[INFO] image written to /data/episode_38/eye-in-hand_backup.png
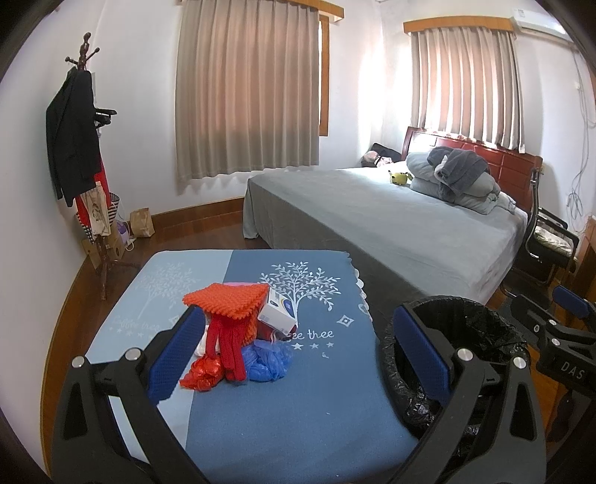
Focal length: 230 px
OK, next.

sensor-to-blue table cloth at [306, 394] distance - 0.3 m.
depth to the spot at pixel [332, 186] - 1.5 m.
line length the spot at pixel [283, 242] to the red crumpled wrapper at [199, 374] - 1.2 m.
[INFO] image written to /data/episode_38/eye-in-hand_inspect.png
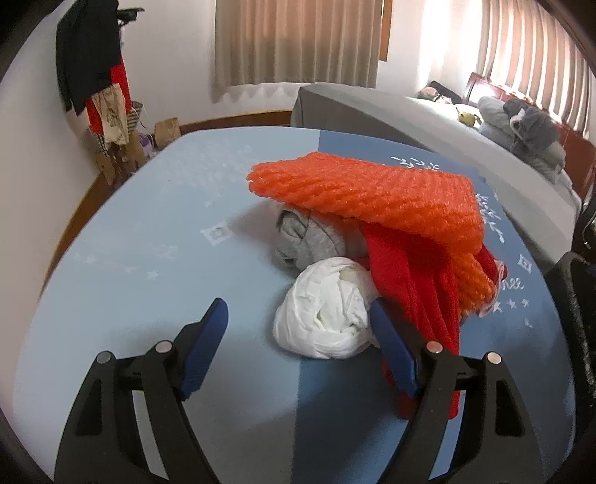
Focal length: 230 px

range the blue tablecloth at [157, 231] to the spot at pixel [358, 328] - 0.2 m.
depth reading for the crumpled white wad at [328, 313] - 0.1 m.
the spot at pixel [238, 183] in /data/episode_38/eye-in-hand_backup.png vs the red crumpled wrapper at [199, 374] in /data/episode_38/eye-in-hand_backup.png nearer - The red crumpled wrapper at [199, 374] in /data/episode_38/eye-in-hand_backup.png.
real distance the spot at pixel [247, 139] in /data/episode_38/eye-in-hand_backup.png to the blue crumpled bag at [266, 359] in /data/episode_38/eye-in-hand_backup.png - 2.1 m.
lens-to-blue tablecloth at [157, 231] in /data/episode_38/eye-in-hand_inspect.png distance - 0.2 m.
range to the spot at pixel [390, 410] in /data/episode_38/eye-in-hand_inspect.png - 0.1 m.
